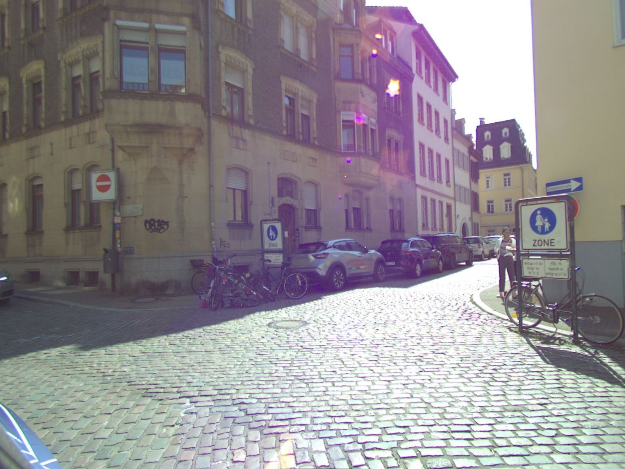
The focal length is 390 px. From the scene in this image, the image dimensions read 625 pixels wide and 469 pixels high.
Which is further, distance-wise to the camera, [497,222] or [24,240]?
[497,222]

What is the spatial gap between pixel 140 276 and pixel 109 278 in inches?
57.7

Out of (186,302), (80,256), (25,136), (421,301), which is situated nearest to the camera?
(421,301)

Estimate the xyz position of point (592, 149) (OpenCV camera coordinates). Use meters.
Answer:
(5.76, -1.70, 7.81)

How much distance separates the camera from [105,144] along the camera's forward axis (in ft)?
39.1

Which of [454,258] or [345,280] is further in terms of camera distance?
[454,258]

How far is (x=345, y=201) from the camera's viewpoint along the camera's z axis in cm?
1882

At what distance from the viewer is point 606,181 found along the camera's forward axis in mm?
7607

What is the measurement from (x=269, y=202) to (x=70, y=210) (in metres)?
6.58

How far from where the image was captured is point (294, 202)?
15.8m

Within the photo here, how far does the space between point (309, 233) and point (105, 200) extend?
7574 millimetres

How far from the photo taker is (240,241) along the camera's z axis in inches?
523

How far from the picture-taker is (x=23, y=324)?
7.78 metres

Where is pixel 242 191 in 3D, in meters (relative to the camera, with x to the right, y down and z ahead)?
(-2.45, -1.47, 13.88)

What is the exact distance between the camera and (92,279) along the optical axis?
12535mm

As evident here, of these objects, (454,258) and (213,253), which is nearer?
(213,253)

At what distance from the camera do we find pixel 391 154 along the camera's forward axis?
23.0 meters

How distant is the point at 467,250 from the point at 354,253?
1441cm

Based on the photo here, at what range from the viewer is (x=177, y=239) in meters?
11.4

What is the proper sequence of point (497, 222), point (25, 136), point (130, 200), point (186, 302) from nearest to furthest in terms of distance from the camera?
point (186, 302) → point (130, 200) → point (25, 136) → point (497, 222)

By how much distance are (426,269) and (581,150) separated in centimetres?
811

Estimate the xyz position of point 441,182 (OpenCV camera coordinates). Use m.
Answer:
(10.01, -3.91, 29.87)

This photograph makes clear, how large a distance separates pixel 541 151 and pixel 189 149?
9.11 m
